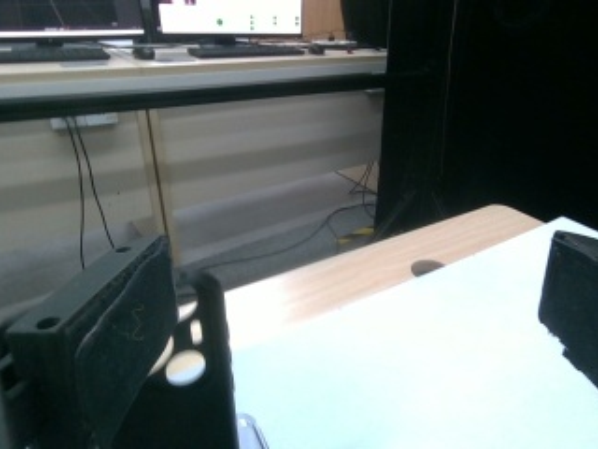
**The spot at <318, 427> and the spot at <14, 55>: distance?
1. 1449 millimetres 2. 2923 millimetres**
1

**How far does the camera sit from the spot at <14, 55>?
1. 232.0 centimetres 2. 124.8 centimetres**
2

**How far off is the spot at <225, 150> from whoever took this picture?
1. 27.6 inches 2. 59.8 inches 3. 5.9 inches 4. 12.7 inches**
2

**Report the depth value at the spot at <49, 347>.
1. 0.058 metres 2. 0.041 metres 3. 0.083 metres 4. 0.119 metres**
1

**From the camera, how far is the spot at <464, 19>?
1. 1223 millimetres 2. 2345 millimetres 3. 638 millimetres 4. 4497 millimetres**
1

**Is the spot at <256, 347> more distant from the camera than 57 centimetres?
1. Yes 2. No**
2

